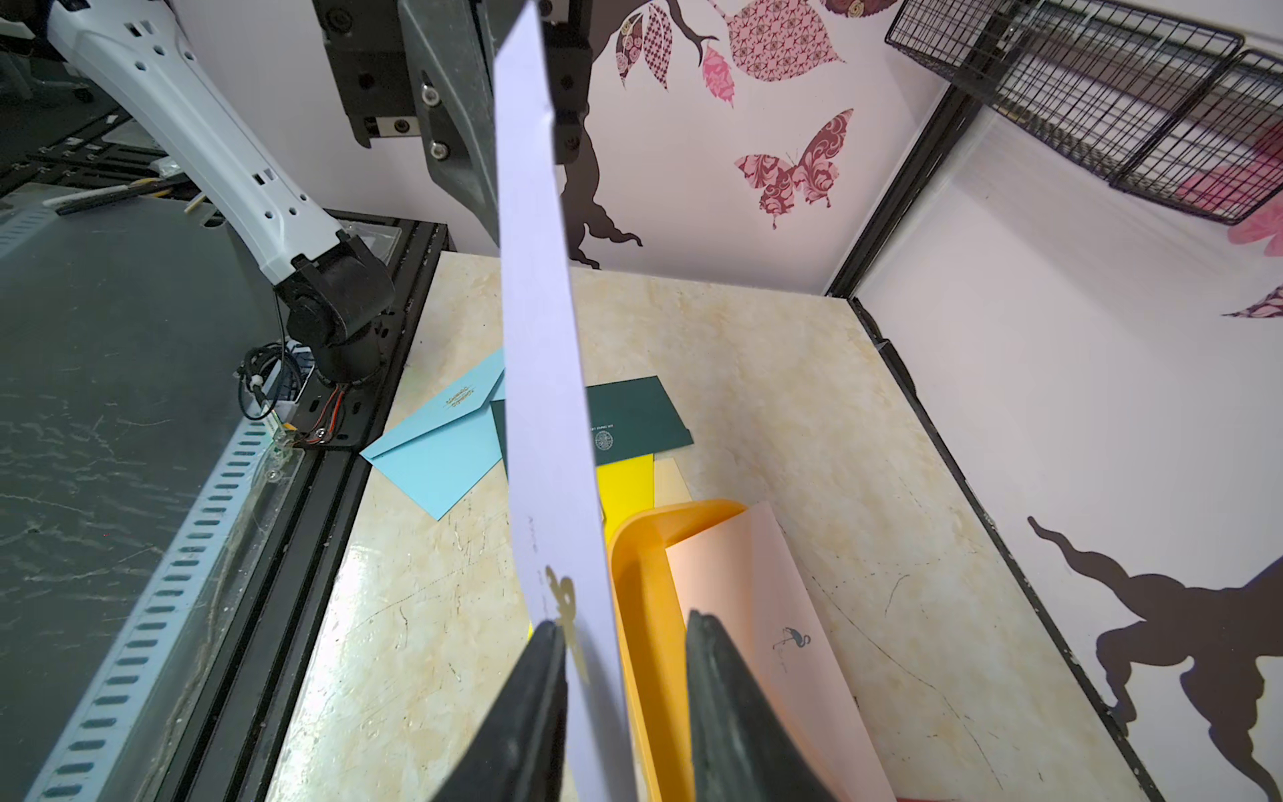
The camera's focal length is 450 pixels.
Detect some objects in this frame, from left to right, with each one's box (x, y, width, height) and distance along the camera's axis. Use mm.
light blue envelope: [362, 349, 142, 171]; 471 mm
dark green envelope: [491, 376, 202, 94]; 550 mm
orange tray: [609, 499, 137, 303]; 403 mm
pink envelope: [667, 502, 228, 300]; 387 mm

